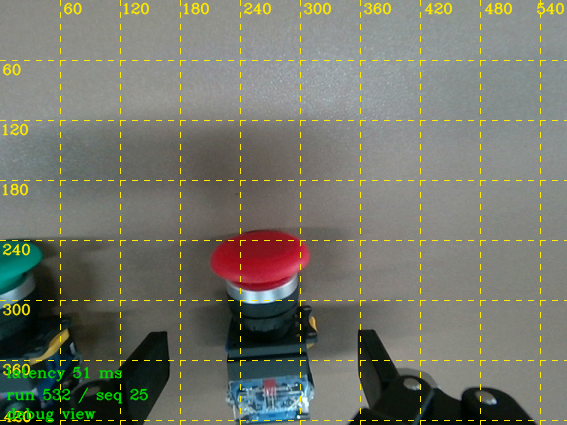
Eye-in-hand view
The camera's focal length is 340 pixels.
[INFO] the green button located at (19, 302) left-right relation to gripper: Left.
